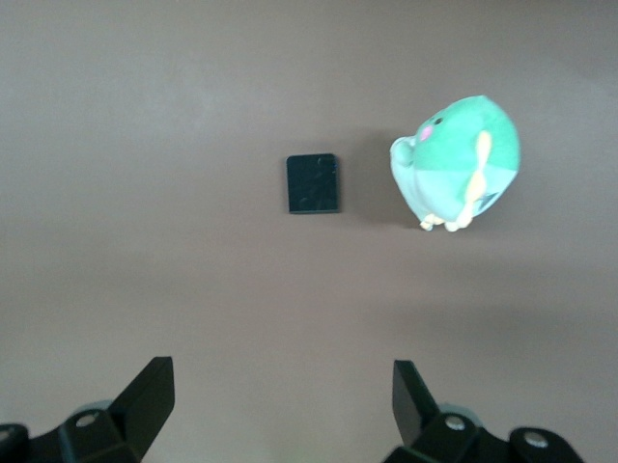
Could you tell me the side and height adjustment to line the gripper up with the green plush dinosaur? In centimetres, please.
15.2 right, then 9.9 up
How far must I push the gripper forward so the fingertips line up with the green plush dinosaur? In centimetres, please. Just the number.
21.0
